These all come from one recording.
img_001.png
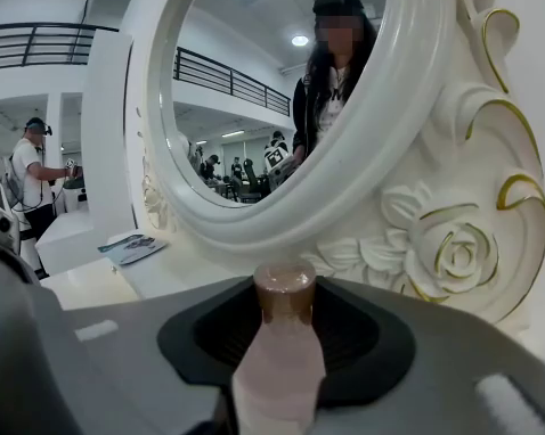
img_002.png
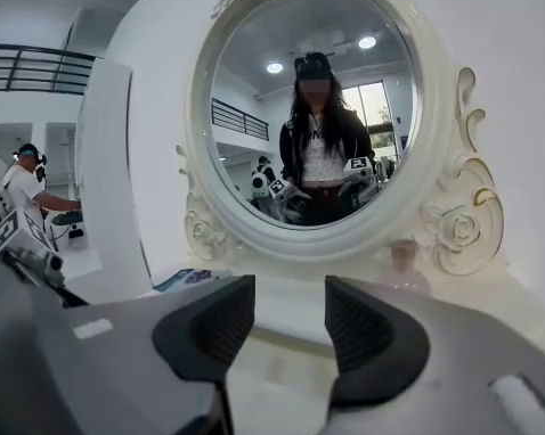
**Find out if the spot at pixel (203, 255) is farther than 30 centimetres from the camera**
Yes

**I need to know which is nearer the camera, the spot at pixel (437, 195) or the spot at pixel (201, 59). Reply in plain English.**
Looking at the spot at pixel (437, 195) and the spot at pixel (201, 59), what sits nearer the lens is the spot at pixel (437, 195).

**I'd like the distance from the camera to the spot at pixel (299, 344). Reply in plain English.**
From where the picture was taken, the spot at pixel (299, 344) is about 26.8 centimetres away.

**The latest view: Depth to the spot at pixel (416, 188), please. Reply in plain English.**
The spot at pixel (416, 188) sits 17.8 centimetres from the camera.

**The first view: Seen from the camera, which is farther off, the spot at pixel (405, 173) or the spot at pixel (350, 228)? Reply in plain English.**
Of the spot at pixel (405, 173) and the spot at pixel (350, 228), the more remote from the camera is the spot at pixel (350, 228).

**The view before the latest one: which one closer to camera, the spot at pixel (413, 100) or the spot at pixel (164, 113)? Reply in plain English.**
Of the spot at pixel (413, 100) and the spot at pixel (164, 113), the one in front from the camera's view is the spot at pixel (413, 100).

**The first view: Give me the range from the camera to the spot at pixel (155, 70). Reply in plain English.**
The range from the camera to the spot at pixel (155, 70) is 26.7 centimetres.

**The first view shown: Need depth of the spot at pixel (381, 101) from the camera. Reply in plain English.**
Looking through the camera, the spot at pixel (381, 101) is about 7.4 centimetres away.

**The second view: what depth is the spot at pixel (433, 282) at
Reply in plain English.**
The picture puts the spot at pixel (433, 282) at a depth of 19.4 centimetres.

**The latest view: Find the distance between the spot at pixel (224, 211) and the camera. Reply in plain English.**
The distance between the lens and the spot at pixel (224, 211) is 36.0 centimetres.

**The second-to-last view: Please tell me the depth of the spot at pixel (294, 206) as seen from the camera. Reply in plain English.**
The distance from the camera to the spot at pixel (294, 206) is 13.0 centimetres.

